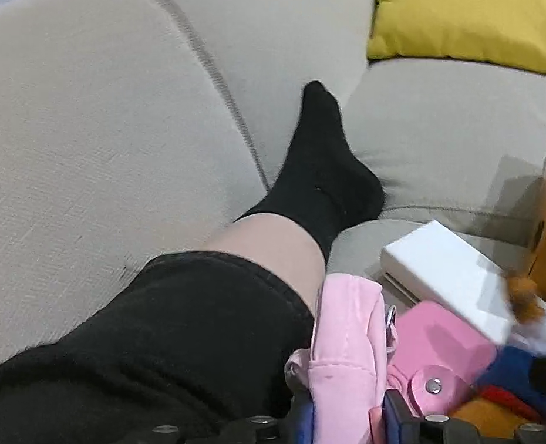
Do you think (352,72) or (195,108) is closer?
(195,108)

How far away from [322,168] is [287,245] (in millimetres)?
148

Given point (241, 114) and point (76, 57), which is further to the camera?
point (241, 114)

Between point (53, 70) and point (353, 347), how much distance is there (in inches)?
10.50

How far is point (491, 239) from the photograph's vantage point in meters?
0.381

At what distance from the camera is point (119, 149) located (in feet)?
0.983

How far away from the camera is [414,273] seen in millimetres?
315

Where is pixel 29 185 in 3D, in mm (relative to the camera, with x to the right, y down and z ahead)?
(-149, -27, 237)

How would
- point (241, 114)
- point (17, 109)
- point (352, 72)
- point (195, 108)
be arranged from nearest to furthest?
point (17, 109) < point (195, 108) < point (241, 114) < point (352, 72)

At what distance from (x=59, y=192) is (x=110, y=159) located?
0.160 feet

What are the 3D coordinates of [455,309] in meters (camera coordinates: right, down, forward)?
(0.126, 0.059, 0.282)

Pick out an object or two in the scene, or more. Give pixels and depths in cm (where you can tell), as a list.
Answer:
- pink pouch [350, 374]: 13.7 cm
- sofa [56, 139]: 25.9 cm
- toy [513, 367]

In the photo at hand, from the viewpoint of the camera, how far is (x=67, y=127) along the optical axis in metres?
0.268

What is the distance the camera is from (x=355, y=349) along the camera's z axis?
147 millimetres

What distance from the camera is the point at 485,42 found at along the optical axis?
27.99 inches

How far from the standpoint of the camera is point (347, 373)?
0.451 feet

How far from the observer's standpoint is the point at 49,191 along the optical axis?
24.7 centimetres

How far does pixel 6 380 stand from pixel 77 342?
3.5 centimetres
